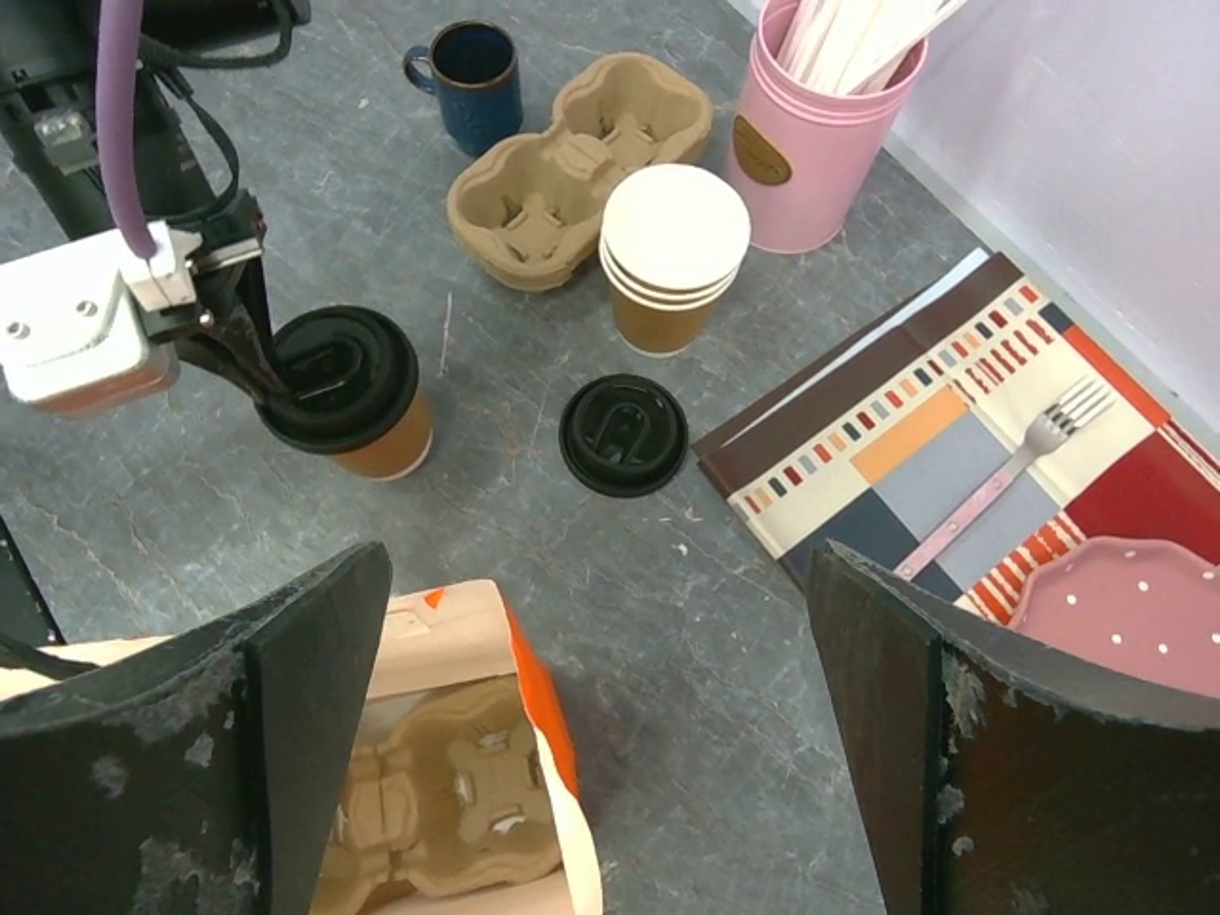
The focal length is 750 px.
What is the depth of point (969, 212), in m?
0.610
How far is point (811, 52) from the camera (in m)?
0.491
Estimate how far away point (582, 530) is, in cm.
50.0
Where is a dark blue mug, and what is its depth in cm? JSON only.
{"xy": [467, 79], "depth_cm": 56.9}
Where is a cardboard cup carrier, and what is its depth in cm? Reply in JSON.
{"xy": [429, 803], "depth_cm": 41.4}
